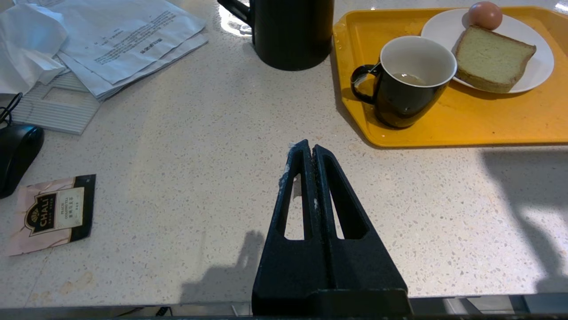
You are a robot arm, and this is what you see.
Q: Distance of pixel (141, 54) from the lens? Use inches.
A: From where the picture was taken, pixel (141, 54) is about 19.5 in away.
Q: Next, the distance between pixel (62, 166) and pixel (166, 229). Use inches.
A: The segment joining pixel (62, 166) and pixel (166, 229) has a length of 7.3 in.
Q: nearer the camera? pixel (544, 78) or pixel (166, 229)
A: From the camera's viewpoint, the closer of pixel (544, 78) and pixel (166, 229) is pixel (166, 229).
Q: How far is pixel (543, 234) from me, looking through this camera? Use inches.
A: The estimated depth of pixel (543, 234) from the camera is 13.0 in.
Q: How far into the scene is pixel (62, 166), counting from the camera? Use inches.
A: The distance from the camera to pixel (62, 166) is 15.5 in.
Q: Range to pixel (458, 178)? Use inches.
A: The distance between the lens and pixel (458, 178) is 14.5 in.
